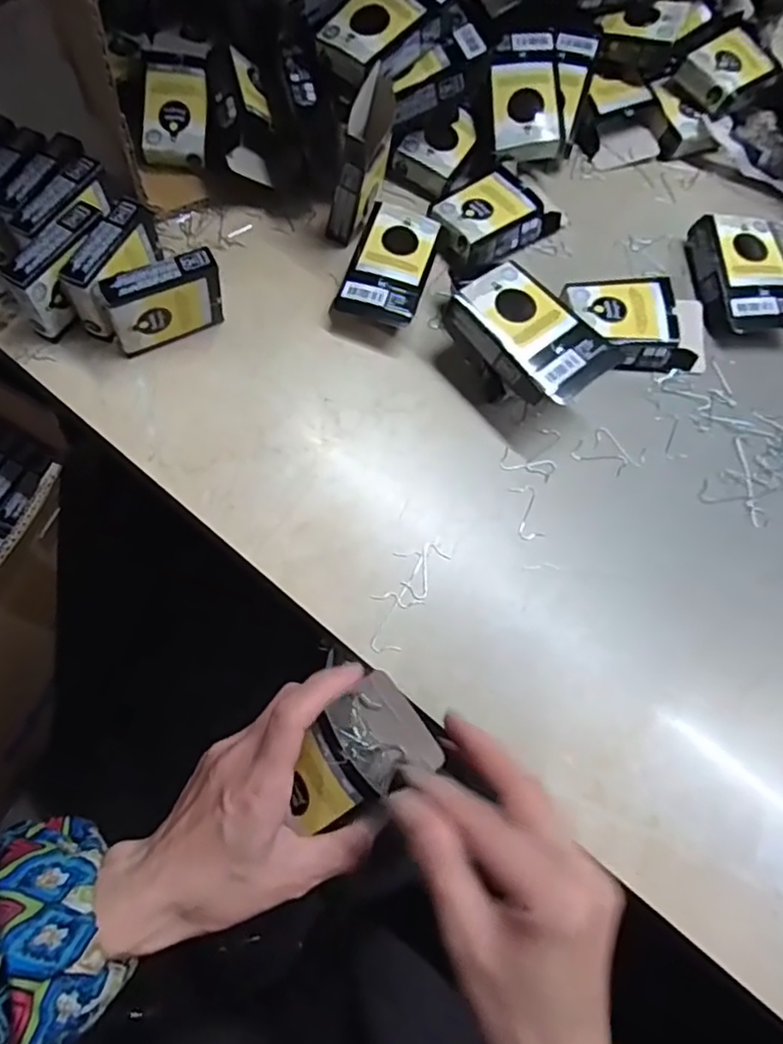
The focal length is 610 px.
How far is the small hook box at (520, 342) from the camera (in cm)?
39.1
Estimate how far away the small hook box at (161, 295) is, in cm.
39.4
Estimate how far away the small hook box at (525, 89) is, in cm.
45.4
